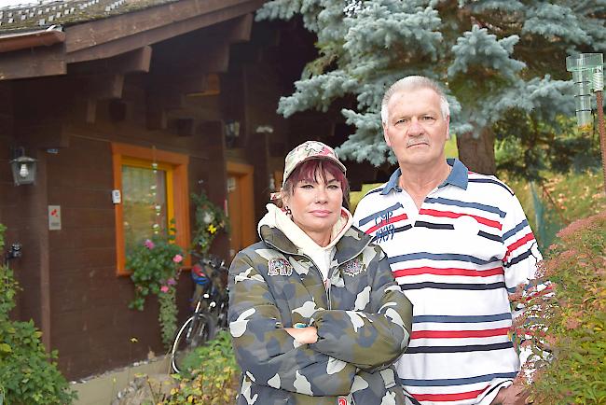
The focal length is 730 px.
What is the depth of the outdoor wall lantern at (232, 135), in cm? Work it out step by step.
Endpoints: (232, 120), (232, 147)
True size: about 32.1 cm
Apparent size = 147 - 120 = 27 px
Distance = focal length * true size / apparent size = 730 * 32.1 / 27 = 867.9 cm
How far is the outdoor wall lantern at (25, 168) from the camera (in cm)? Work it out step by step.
Endpoints: (22, 146), (22, 185)
True size: about 29.5 cm
Apparent size = 185 - 146 = 39 px
Distance = focal length * true size / apparent size = 730 * 29.5 / 39 = 552.2 cm
